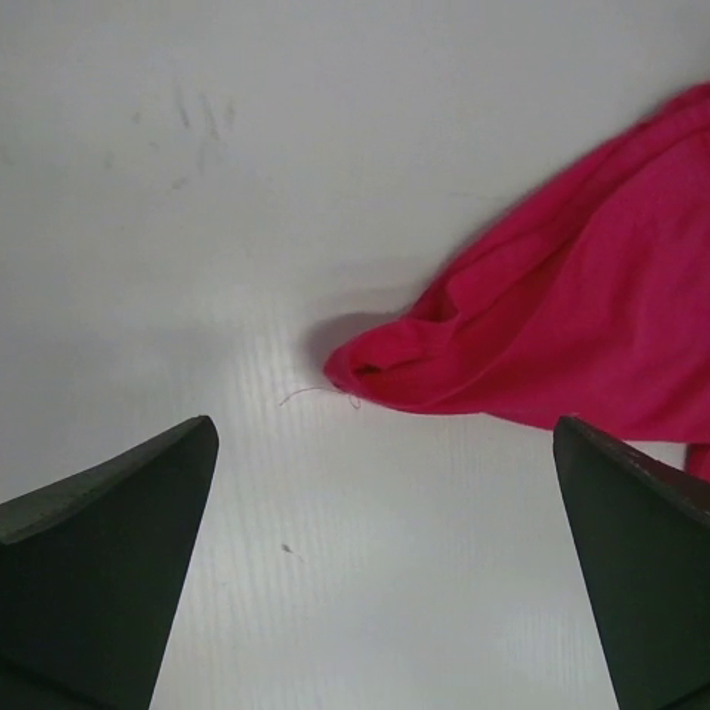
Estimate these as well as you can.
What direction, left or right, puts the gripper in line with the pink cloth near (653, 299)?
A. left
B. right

B.

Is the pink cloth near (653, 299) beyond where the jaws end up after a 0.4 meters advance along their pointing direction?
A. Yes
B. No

B.

